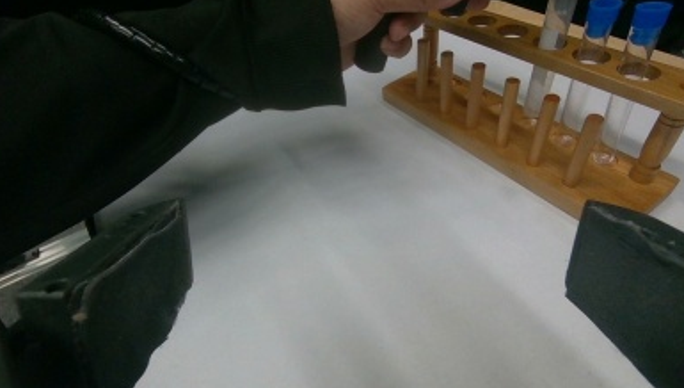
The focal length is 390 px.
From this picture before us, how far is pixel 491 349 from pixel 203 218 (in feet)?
0.76

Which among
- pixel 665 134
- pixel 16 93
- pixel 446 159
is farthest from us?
pixel 446 159

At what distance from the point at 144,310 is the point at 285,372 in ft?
0.57

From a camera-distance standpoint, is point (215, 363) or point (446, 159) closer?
point (215, 363)

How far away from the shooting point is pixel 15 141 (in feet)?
0.68

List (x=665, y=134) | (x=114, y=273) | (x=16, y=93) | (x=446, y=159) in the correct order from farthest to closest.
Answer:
(x=446, y=159) → (x=665, y=134) → (x=16, y=93) → (x=114, y=273)

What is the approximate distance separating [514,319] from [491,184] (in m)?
0.11

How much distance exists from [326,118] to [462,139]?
0.14 meters

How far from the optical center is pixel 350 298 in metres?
0.25

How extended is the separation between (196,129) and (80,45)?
0.08 meters

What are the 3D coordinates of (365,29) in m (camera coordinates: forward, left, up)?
(0.250, -0.015, 0.107)

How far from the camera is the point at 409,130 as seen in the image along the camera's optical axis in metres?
0.36

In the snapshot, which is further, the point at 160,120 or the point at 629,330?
the point at 160,120

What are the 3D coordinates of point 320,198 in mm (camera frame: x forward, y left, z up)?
(314, 17, -4)

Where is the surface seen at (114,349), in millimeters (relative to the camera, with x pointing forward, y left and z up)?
(61, 36, -25)

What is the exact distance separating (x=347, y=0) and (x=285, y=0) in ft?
0.12

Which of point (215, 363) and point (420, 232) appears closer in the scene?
point (215, 363)

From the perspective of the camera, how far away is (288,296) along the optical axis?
0.26m

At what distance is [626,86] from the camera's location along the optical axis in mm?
231

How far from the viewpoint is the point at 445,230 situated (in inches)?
10.94

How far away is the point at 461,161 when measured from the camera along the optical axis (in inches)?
12.79

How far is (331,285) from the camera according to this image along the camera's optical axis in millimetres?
258

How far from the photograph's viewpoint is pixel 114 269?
0.200 feet
